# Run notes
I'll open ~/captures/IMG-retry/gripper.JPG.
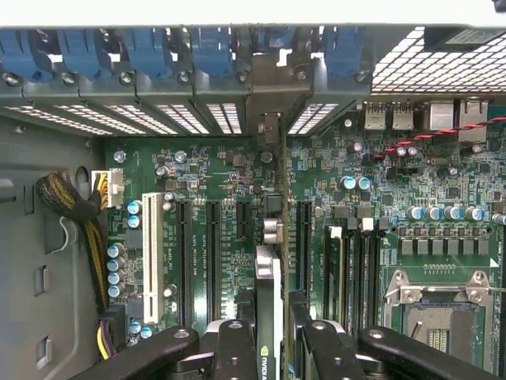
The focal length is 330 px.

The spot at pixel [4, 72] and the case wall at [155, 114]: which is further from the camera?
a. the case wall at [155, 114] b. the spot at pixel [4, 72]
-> a
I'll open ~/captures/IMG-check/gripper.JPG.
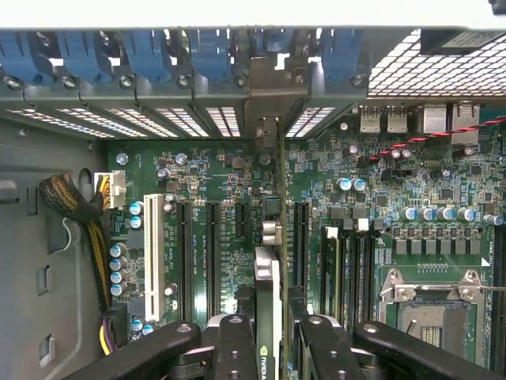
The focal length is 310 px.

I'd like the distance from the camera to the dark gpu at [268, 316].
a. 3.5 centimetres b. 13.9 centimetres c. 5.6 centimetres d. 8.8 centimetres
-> b
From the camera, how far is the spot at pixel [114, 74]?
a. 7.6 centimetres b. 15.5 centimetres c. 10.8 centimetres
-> c
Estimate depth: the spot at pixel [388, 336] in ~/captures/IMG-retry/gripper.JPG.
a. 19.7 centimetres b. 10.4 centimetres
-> b
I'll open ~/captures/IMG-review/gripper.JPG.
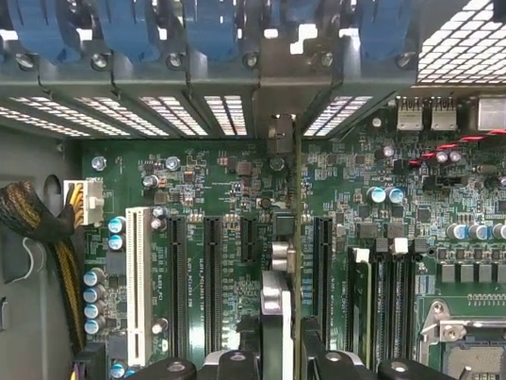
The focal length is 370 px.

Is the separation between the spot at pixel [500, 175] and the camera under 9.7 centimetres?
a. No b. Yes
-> a
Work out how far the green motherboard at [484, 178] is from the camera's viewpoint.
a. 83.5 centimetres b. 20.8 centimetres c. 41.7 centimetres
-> b
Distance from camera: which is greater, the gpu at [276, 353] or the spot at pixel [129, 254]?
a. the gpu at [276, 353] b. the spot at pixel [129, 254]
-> b
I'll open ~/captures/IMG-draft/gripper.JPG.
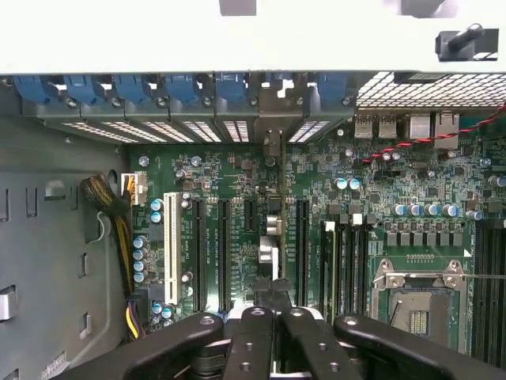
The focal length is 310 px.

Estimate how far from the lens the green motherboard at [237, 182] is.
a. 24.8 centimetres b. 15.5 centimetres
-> a
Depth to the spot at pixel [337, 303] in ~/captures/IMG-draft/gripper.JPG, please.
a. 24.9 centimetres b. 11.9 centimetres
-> a
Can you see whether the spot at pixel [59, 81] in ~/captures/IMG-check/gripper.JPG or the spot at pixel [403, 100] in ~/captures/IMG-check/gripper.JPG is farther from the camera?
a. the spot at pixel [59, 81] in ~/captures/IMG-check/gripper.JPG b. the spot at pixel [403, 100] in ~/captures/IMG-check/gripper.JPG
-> b
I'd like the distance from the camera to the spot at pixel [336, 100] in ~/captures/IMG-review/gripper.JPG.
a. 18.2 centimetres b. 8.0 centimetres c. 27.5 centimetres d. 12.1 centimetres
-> d
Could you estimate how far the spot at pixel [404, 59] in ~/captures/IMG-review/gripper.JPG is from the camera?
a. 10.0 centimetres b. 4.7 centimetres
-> a
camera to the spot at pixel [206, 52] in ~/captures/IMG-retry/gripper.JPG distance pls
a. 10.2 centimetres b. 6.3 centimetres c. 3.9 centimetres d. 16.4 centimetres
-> a
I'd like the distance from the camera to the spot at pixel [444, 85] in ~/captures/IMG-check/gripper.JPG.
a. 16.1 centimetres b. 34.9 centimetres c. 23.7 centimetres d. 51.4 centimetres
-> a
